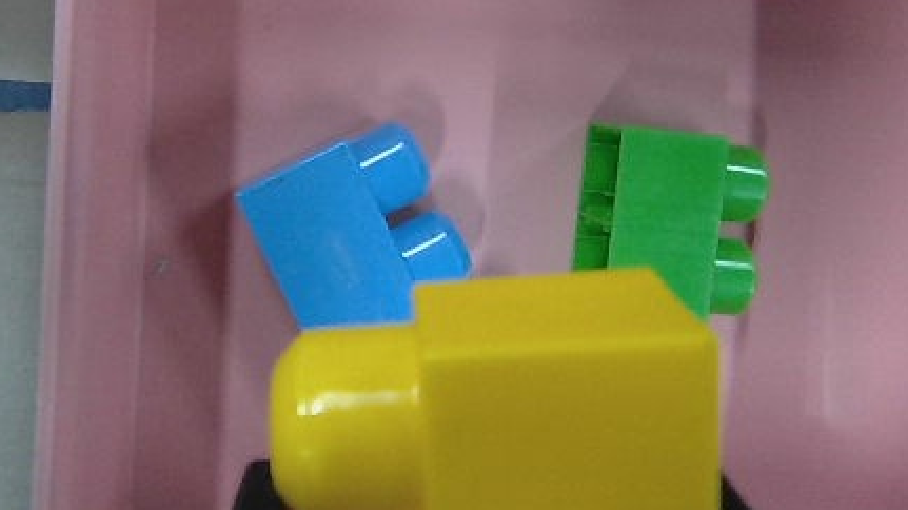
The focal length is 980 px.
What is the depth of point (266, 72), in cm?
32.6
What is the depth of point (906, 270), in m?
0.37
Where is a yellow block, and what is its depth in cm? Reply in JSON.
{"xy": [538, 420], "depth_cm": 12.0}
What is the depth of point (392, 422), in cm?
12.5
